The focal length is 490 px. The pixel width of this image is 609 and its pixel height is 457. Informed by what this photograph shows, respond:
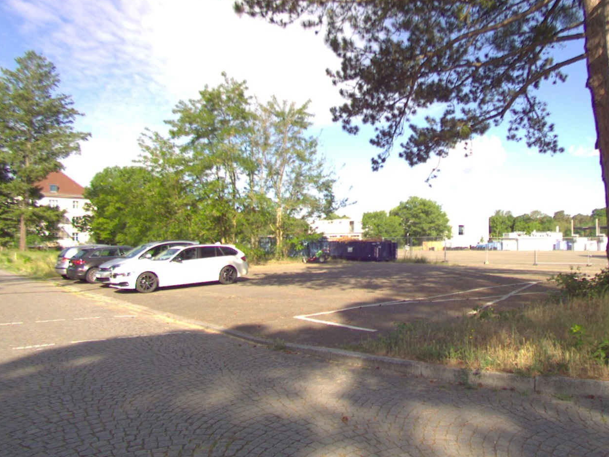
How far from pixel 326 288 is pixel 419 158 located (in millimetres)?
4946

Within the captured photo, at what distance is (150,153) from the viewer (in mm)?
26828

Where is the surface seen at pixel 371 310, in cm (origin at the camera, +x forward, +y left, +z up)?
(1024, -142, -169)

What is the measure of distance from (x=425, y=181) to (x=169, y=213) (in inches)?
669

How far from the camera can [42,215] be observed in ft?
244

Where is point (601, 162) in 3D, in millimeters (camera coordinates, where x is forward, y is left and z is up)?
(10354, -6686, 1449)

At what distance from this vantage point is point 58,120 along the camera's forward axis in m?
80.9

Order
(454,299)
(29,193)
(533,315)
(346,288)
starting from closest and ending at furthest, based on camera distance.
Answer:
(533,315) → (454,299) → (346,288) → (29,193)

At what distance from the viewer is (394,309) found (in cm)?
1038

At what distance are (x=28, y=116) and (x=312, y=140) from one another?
62655 mm

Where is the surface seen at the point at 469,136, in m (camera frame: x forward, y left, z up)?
(12.57, -4.36, 2.38)

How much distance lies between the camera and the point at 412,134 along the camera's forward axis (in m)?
16.0

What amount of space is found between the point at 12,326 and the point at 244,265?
913 cm

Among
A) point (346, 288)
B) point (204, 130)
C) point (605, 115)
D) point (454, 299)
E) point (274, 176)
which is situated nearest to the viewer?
point (605, 115)

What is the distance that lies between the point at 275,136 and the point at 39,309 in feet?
58.3

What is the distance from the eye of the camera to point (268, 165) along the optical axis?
107 feet

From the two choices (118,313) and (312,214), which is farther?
(312,214)

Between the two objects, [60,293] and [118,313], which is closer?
[118,313]

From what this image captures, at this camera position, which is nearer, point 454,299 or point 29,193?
point 454,299

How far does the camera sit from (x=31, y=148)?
3097 inches

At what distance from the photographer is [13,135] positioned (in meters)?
75.7

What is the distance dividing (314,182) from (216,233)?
6354 mm

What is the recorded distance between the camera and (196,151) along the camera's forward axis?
1008 inches
